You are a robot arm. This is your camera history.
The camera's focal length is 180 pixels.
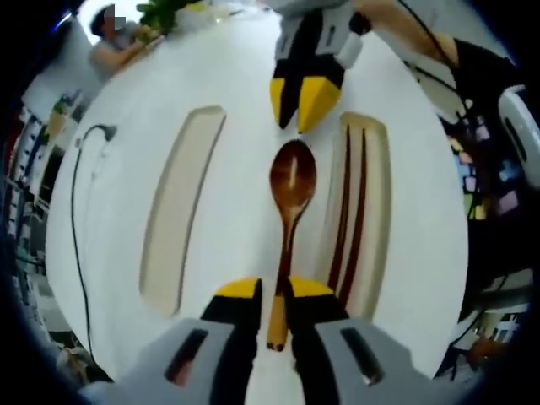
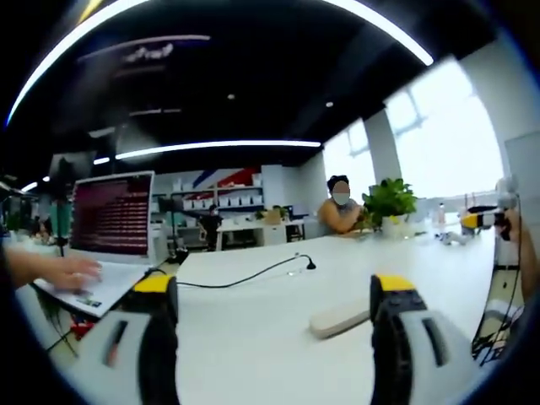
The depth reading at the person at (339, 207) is 56.1 inches.
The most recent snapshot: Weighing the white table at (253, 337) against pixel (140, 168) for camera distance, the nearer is the white table at (253, 337).
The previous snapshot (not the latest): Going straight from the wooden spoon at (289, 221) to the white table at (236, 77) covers 9.0 inches.
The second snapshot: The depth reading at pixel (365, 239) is 38.9 inches.
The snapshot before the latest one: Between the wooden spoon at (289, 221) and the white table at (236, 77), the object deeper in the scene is the white table.
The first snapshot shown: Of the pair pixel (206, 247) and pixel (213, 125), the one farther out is pixel (213, 125).
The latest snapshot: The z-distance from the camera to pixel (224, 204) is 190.6 inches.
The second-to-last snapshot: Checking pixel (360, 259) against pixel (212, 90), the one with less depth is pixel (360, 259).
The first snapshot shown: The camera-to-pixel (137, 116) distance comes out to 8.9 inches.
